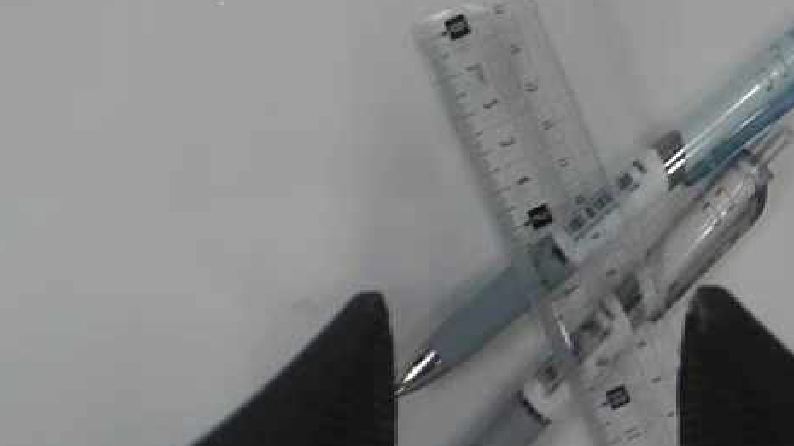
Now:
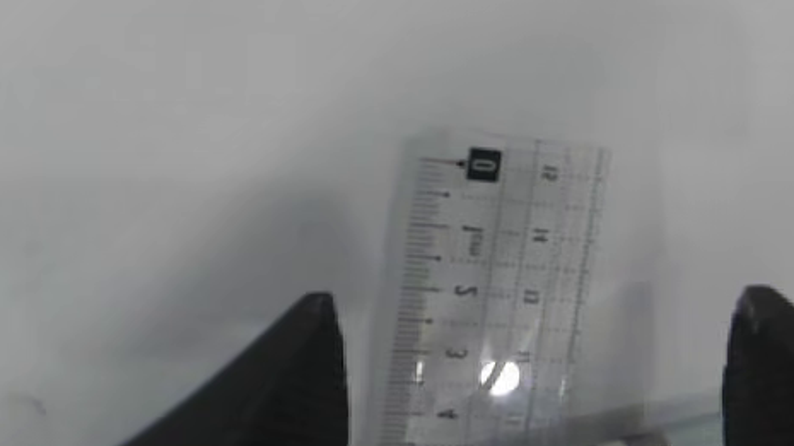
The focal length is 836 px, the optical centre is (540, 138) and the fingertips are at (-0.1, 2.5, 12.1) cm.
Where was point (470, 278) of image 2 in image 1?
[489, 95]
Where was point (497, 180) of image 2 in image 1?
[470, 31]
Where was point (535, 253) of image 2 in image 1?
[518, 61]
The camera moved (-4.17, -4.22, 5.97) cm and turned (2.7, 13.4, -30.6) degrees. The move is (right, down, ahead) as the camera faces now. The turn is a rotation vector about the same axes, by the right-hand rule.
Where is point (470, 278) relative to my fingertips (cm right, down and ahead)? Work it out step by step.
Same point in image 1: (489, 95)
Lens distortion: small
Without the rotation = (489, 95) rotated by (-2.7, -13.4, 30.6) degrees = (316, 59)
Parallax in y = 59 - 278 = -219 px
Pixels from centre = 59 - 138 = -79 px
Depth = (focal length * move down - pixels from centre * move ahead) / parallax = (836 * (-4.22) - (-79) * 5.97) / (-219) = (-3527.92 - (-471.63)) / (-219) = -3056.29 / (-219) = 14.0 cm
Right of the camera = (x - centre x) * depth / focal length = (470 - 540) * 14.0 / 836 = -1.2 cm
Down from the camera = (y - centre y) * depth / focal length = (278 - 138) * 14.0 / 836 = 2.3 cm
From the fingertips = (right, down, depth) - fingertips = (-1.2, 2.3, 14.0) - (-0.1, 2.5, 12.1) = (-1.1, -0.2, 1.9) cm
Would the fingertips close on that exact spot? no
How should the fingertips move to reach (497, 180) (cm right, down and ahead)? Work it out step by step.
Same point in image 1: (470, 31)
Lens distortion: small
Without the rotation = (470, 31) rotated by (-2.7, -13.4, 30.6) degrees = (334, -8)
Parallax in y = -8 - 180 = -188 px
Pixels from centre = -8 - 138 = -146 px
Depth = (focal length * move down - pixels from centre * move ahead) / parallax = (836 * (-4.22) - (-146) * 5.97) / (-188) = (-3527.92 - (-871.62)) / (-188) = -2656.3 / (-188) = 14.1 cm
Right of the camera = (x - centre x) * depth / focal length = (497 - 540) * 14.1 / 836 = -0.7 cm
Down from the camera = (y - centre y) * depth / focal length = (180 - 138) * 14.1 / 836 = 0.7 cm
From the fingertips = (right, down, depth) - fingertips = (-0.7, 0.7, 14.1) - (-0.1, 2.5, 12.1) = (-0.6, -1.8, 2.0) cm
Would the fingertips close on that exact spot? no
